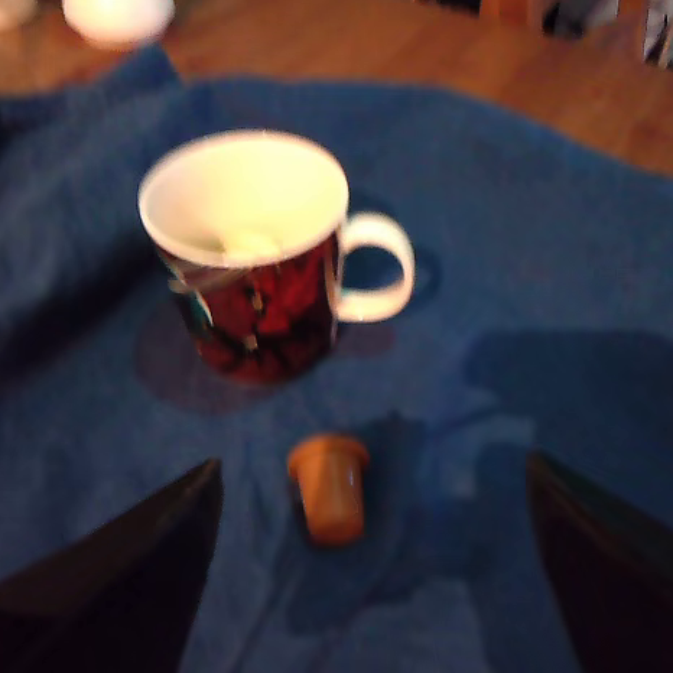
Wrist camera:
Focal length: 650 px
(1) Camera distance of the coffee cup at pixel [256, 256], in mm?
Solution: 230 mm
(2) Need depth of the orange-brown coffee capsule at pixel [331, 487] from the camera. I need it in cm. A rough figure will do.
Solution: 23 cm
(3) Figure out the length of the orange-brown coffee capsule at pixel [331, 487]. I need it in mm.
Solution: 39 mm
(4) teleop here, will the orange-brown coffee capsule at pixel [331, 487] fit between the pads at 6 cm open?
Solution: yes
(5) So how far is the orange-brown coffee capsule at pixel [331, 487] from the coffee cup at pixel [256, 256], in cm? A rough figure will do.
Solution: 9 cm
